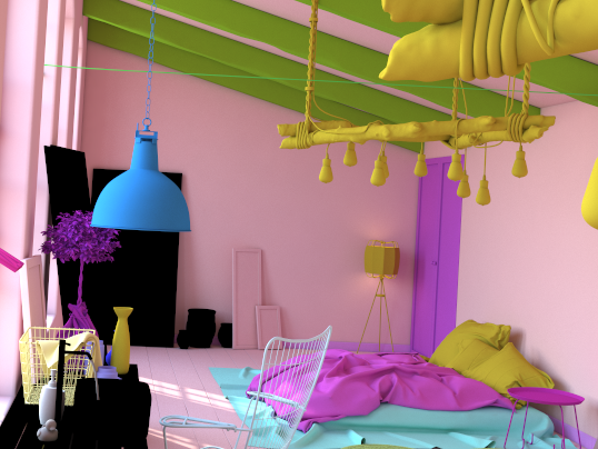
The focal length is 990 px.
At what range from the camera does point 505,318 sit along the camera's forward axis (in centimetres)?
1028

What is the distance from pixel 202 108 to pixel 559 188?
520 cm

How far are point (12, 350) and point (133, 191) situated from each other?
129cm

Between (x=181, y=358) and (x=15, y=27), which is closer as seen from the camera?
(x=15, y=27)

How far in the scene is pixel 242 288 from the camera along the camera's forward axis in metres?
12.7

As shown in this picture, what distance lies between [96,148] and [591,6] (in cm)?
1147

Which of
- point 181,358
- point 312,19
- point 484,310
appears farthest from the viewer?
point 181,358

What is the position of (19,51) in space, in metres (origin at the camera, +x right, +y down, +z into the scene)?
(-1.56, -0.97, 5.37)

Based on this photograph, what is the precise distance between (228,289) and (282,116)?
238 centimetres

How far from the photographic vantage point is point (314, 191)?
13.0 meters

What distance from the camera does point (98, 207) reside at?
16.2 feet

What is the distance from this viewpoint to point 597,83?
25.0 feet

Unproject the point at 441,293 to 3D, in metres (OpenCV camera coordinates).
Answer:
(1.73, 0.84, 12.26)

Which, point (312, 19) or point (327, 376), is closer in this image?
point (312, 19)

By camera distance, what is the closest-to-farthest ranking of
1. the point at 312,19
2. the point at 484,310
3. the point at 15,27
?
the point at 15,27
the point at 312,19
the point at 484,310

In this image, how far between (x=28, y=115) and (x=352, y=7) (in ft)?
9.30

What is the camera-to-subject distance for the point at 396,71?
169cm

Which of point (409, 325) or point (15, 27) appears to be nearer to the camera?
point (15, 27)

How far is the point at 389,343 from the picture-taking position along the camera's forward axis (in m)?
13.3

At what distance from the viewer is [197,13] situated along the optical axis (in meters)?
9.02

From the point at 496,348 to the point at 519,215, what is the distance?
134cm

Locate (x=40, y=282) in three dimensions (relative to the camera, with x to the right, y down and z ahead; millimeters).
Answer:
(-1504, 342, 5656)

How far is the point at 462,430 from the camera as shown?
8.67 meters
